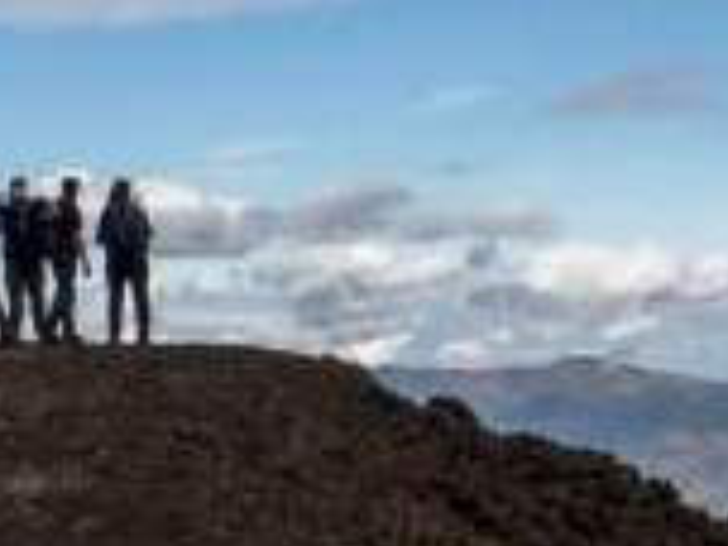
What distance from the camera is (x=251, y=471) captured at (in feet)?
47.0

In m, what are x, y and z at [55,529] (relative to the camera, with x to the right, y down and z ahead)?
(-1.65, 1.36, 13.08)

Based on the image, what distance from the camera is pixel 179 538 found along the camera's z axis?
12816mm

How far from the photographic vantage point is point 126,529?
13007 mm

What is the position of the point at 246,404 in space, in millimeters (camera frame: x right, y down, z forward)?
(-784, 877, 16394)

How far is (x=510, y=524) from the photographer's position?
586 inches

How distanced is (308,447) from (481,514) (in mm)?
1223

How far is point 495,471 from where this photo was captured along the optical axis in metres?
16.3

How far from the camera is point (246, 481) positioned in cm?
1404

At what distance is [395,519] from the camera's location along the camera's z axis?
45.7 feet

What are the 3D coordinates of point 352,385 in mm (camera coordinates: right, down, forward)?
(-91, 820, 17984)

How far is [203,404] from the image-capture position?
16164mm

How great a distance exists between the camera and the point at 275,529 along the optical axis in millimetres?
13108
